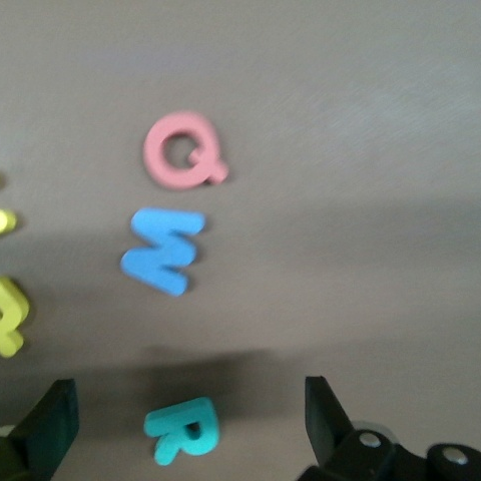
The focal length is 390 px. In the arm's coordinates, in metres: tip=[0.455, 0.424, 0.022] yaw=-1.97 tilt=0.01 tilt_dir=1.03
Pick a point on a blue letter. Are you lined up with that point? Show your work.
Blue letter: at (153, 265)
Where the gripper would land: (196, 356)
Gap right in the picture ≈ -0.018 m
Gap up in the picture ≈ 0.048 m
Picture right, in the arm's axes = (cos(yaw), sin(yaw)) = (cos(-1.97), sin(-1.97)) = (-0.389, -0.921)
Picture up, in the arm's axes = (-sin(yaw), cos(yaw)) = (0.921, -0.389)
Move = gap right · picture right + gap up · picture up = -0.018 · (-0.389, -0.921) + 0.048 · (0.921, -0.389) = (0.051, -0.002) m
Target = tip + move = (0.455, 0.424) + (0.051, -0.002) = (0.506, 0.422) m
Distance to move = √(0.051² + (-0.002)²) = 0.051 m
Lined up (within 0.02 m)? 0.051 ≥ 0.02, so no
